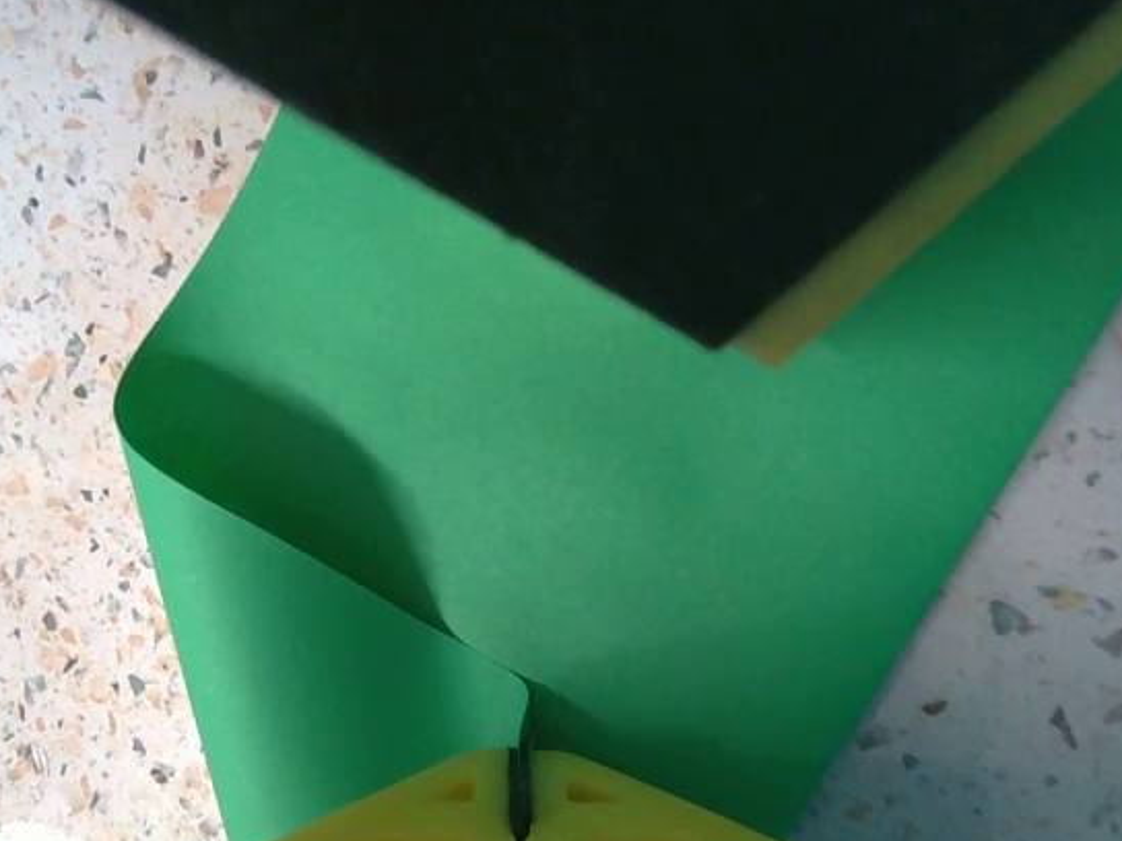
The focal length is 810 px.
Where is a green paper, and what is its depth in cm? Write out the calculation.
Position in the image: (434, 475)
Opposite edges: (139, 502), (1034, 433)
Span in the image = √((1034 − 139)² + (502 − 433)²) = 898 px
Actual span ≈ 10.5 cm
Distance = focal length × actual span ÷ span in the image = 810 × 10.5 ÷ 898 = 9.5 cm
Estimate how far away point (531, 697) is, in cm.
9.4
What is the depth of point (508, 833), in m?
0.070
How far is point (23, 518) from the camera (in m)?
0.114
